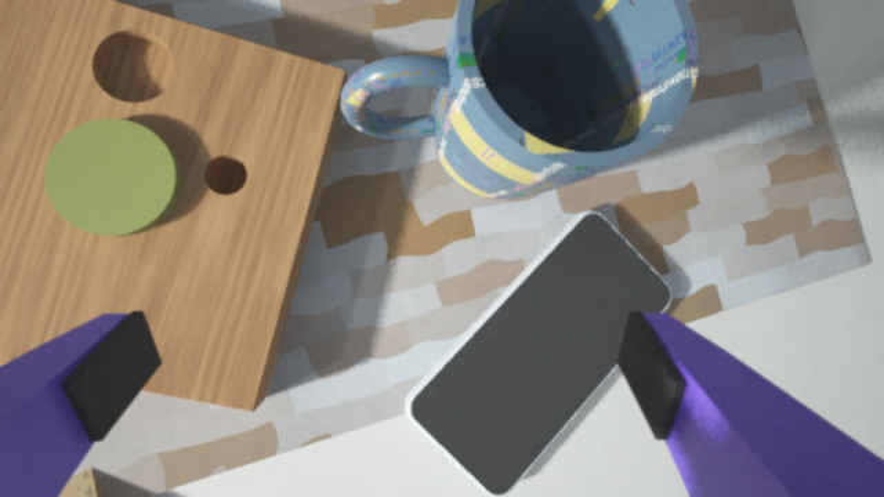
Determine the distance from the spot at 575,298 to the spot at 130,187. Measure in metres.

0.20m

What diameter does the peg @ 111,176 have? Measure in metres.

0.05m

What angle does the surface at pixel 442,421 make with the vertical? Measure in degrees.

90°

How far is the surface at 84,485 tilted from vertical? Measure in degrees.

66°

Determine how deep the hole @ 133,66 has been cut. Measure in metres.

0.01m

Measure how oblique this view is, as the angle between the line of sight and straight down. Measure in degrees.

10°

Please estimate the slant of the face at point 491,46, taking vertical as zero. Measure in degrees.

5°

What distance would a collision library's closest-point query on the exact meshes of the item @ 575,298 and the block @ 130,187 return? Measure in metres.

0.06m

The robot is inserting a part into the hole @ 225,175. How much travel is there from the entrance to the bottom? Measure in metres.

0.02m

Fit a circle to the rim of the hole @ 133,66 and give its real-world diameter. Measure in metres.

0.03m

